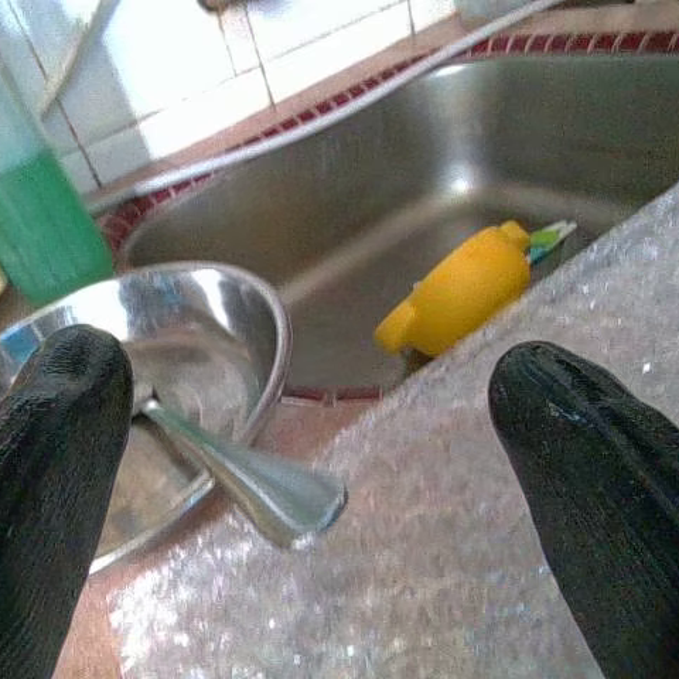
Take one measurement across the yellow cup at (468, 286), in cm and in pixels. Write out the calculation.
Physical size: about 13.5 cm
Edges: (386, 349), (528, 241)
Apparent size = sqrt((528 - 386)^2 + (349 - 241)^2) = 178 px
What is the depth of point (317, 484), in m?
0.12
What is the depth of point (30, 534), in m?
0.06
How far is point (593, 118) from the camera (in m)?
0.48
